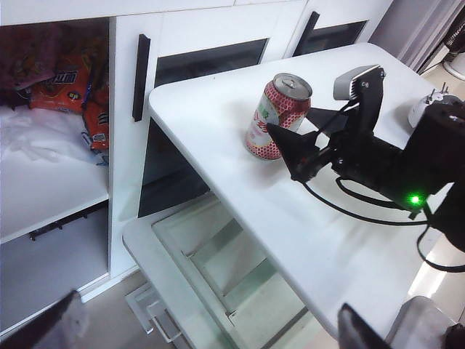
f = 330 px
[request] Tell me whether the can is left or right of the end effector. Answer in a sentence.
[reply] With the gripper as reference, the can sits to the right.
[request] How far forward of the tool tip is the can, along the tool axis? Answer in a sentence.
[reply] The approach depth from the fingertips to the can is about 33.9 centimetres.
